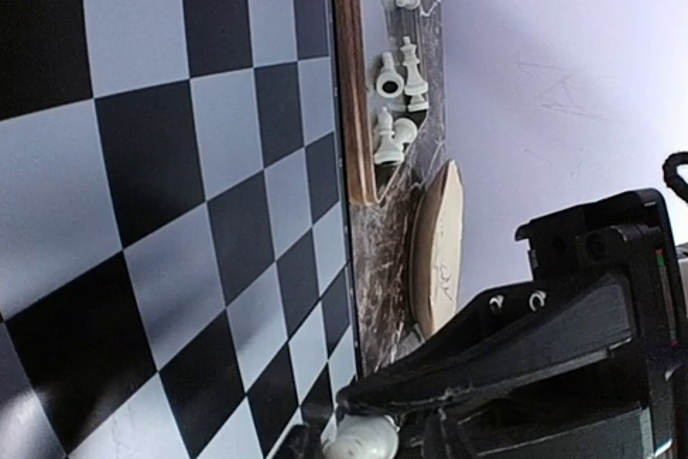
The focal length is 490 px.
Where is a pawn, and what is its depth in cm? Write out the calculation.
Location: (390, 154)
Opposite edges: (388, 110), (388, 163)
Apparent size = 163 - 110 = 53 px
Real size ~ 3.6 cm
Depth = focal length * real size / apparent size = 490 * 3.6 / 53 = 33.3 cm
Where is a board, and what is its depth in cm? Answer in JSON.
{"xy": [139, 283], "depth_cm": 9.7}
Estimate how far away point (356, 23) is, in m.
0.228
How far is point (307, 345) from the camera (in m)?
0.184
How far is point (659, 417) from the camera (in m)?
0.110
